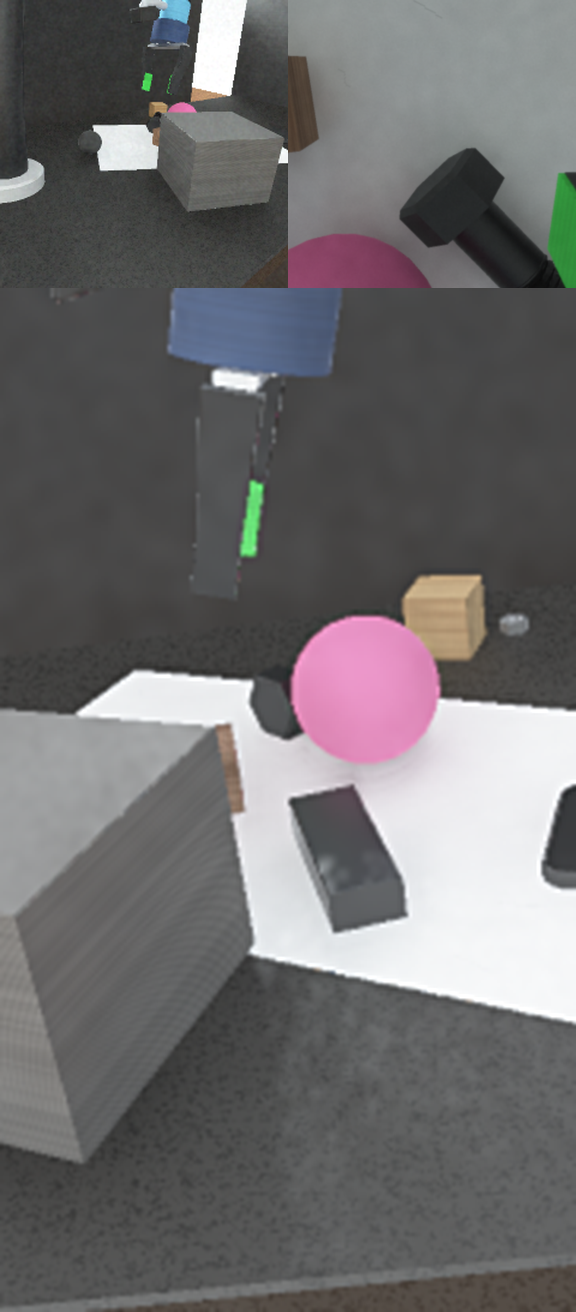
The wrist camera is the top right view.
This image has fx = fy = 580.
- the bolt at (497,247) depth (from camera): 19.3 cm
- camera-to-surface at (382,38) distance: 20.9 cm
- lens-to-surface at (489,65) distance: 21.0 cm
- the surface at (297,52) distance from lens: 21.0 cm
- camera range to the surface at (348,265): 17.0 cm
